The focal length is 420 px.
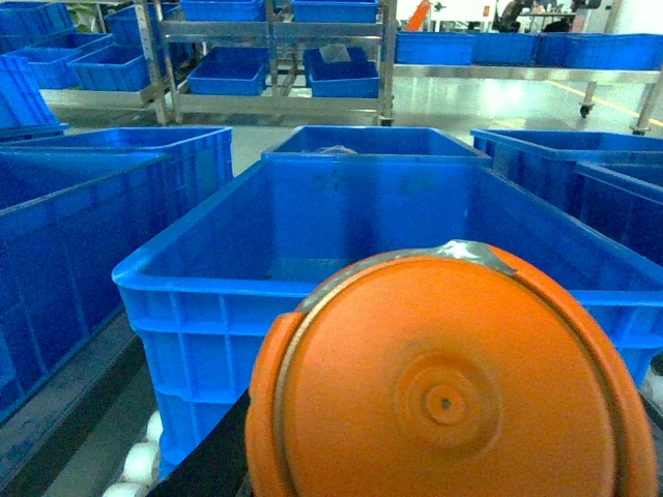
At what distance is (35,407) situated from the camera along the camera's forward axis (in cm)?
33.0

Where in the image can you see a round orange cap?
(447, 399)

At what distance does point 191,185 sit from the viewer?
0.800 meters

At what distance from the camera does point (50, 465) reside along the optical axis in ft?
1.009

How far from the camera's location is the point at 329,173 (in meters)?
0.611

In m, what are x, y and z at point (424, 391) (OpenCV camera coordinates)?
(0.015, 0.023, 0.072)

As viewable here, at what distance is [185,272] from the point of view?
12.20 inches

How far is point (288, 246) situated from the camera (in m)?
0.649

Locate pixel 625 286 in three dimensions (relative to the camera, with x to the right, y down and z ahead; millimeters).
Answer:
(180, 18, 260)

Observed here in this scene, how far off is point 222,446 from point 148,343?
19.5 centimetres

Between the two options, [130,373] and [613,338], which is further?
[130,373]

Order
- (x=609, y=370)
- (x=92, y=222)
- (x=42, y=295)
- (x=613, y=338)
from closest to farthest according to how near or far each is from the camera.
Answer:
1. (x=609, y=370)
2. (x=613, y=338)
3. (x=42, y=295)
4. (x=92, y=222)

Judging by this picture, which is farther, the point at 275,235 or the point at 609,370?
the point at 275,235

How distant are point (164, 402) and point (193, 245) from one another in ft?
0.379

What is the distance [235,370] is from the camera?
24.0 cm

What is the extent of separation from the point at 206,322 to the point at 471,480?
0.187 metres

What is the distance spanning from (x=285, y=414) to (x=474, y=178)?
1.906 feet

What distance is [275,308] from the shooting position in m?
0.222
